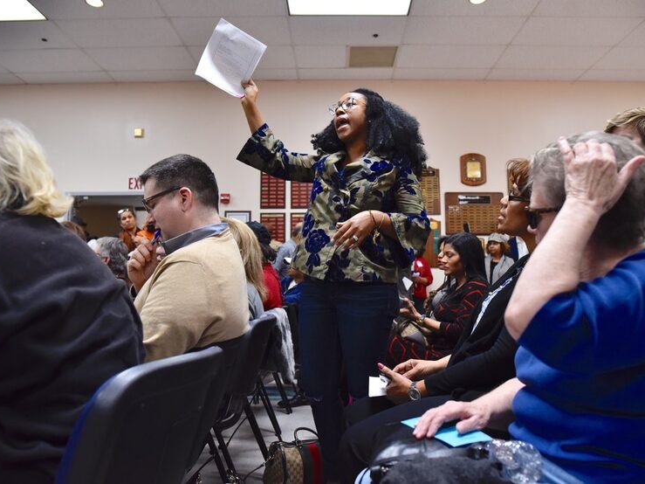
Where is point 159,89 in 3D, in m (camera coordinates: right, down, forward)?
(-2.05, -1.91, 6.44)

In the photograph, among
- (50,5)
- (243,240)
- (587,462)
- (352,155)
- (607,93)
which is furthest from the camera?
(607,93)

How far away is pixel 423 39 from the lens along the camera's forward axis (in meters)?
5.26

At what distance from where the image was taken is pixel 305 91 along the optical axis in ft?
20.8

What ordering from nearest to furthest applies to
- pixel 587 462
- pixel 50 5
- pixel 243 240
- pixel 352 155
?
pixel 587 462 → pixel 352 155 → pixel 243 240 → pixel 50 5

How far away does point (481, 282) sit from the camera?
2.71 meters

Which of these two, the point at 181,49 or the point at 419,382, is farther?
the point at 181,49

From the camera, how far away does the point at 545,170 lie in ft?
3.13

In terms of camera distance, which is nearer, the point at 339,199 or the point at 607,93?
the point at 339,199

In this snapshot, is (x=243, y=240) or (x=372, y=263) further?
(x=243, y=240)

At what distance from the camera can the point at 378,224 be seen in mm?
1661

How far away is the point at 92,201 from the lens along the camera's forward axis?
22.0 feet

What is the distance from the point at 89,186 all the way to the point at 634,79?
6849 millimetres

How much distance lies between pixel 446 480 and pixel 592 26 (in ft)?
17.9

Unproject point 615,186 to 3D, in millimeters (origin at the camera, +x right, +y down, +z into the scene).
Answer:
(469, -89, 800)

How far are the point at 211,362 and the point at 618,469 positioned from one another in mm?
725

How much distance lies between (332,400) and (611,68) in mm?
5800

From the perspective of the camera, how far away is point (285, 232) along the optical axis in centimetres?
626

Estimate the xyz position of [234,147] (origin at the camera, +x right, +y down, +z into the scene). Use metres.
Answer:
(-1.09, -1.17, 6.33)

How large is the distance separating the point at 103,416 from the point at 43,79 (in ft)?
22.4

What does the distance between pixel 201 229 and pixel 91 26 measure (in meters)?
4.38

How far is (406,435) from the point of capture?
3.30ft

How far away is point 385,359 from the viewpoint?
1.77 m
